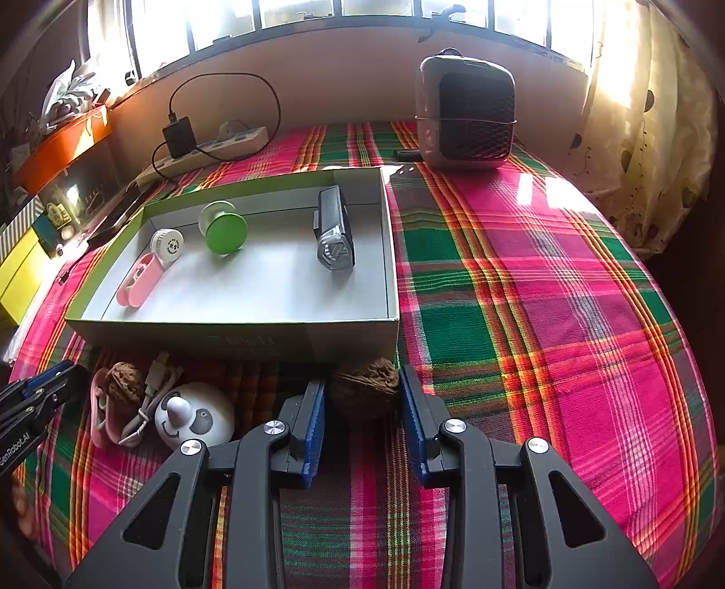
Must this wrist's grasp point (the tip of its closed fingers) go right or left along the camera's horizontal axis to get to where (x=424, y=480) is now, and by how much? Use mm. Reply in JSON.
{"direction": "right", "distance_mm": 17}

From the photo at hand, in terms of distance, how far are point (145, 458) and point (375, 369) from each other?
0.137 metres

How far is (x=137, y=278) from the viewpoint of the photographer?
17.0 centimetres

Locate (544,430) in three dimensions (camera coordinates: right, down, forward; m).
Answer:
(0.090, 0.061, 0.103)

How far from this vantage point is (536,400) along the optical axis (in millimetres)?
114

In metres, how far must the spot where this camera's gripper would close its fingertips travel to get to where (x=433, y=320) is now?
0.052

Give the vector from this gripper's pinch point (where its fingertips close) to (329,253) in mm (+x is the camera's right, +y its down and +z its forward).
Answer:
(-20, -67, 35)

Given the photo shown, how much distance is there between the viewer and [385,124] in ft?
1.366

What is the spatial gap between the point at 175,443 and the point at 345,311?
0.113m

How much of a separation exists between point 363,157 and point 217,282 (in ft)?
0.768

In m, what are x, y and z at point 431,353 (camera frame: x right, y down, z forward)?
(0.036, 0.025, 0.135)

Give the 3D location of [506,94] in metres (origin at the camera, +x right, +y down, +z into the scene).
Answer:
(0.154, -0.219, 0.201)

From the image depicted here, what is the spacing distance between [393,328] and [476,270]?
0.091m

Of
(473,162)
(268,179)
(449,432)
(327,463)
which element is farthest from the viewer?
(473,162)

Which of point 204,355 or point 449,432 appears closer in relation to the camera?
point 449,432

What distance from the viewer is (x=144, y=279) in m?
0.170

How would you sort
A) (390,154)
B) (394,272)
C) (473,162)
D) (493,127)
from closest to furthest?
(394,272), (493,127), (473,162), (390,154)

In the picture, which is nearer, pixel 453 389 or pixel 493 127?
pixel 453 389

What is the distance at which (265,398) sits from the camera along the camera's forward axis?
0.412 ft

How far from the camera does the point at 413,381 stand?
104mm

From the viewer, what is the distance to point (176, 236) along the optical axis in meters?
0.192

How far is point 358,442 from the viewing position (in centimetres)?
11.1

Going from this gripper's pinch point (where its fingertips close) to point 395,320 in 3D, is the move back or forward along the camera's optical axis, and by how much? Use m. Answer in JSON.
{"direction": "back", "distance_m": 0.020}

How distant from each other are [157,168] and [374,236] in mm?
435

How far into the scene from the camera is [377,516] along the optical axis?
0.090m

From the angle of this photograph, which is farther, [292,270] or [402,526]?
[292,270]

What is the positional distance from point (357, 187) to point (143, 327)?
0.598 feet
